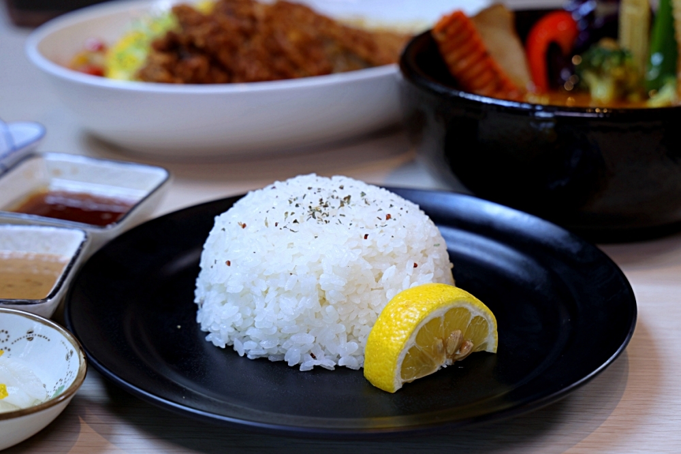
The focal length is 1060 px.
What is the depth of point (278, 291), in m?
0.418
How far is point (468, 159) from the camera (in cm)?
51.1
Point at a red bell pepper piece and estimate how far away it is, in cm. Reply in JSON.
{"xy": [542, 41], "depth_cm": 60.7}
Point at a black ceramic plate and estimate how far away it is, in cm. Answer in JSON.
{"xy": [233, 389], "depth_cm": 39.0}
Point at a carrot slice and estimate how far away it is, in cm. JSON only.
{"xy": [471, 58], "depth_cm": 56.8}
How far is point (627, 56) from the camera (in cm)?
57.3
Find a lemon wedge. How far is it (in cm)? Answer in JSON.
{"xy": [425, 334], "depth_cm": 38.9}
